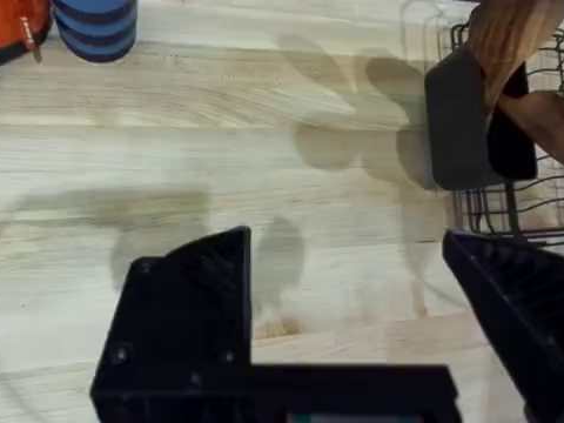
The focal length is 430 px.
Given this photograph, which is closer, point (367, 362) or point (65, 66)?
point (65, 66)

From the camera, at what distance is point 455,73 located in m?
0.47

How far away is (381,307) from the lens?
505 millimetres

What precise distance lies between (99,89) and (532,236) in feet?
1.82

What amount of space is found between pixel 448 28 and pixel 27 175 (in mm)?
546

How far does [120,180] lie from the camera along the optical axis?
0.42 metres

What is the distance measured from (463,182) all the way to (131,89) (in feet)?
1.20

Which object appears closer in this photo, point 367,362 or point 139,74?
point 139,74

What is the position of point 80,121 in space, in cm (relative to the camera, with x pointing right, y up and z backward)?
(-20.1, 9.0, -41.5)

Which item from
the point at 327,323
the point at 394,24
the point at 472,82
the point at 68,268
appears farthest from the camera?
the point at 394,24

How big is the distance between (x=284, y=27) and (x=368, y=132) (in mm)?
158

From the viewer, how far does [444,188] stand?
1.671 ft

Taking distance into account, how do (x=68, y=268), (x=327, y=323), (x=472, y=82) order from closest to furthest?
1. (x=68, y=268)
2. (x=472, y=82)
3. (x=327, y=323)

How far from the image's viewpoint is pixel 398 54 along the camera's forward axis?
0.56m

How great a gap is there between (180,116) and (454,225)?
35.9cm

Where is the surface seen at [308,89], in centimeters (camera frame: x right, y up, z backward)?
(3.0, 14.3, -50.7)

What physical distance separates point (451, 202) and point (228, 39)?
1.109ft

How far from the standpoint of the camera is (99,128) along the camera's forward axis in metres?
0.42

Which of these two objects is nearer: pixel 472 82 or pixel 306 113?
pixel 472 82

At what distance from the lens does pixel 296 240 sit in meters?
0.48

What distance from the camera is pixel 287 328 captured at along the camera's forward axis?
46.4 centimetres

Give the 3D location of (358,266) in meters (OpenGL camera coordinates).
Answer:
(0.088, -0.063, -0.502)

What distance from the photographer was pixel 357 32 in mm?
540
